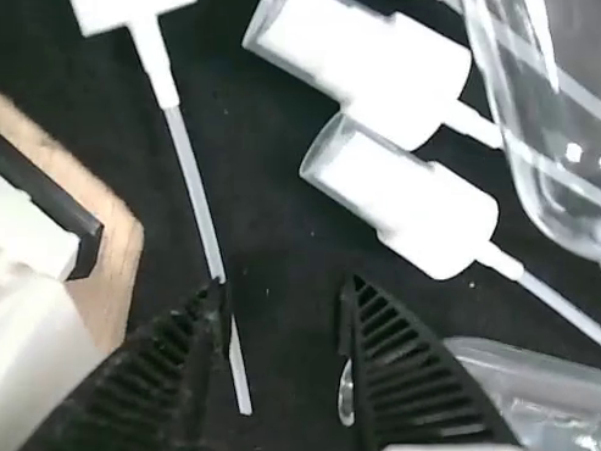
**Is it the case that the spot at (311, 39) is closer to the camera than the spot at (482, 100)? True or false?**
true

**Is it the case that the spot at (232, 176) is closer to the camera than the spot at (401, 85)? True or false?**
false

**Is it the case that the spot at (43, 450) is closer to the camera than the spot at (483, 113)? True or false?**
true

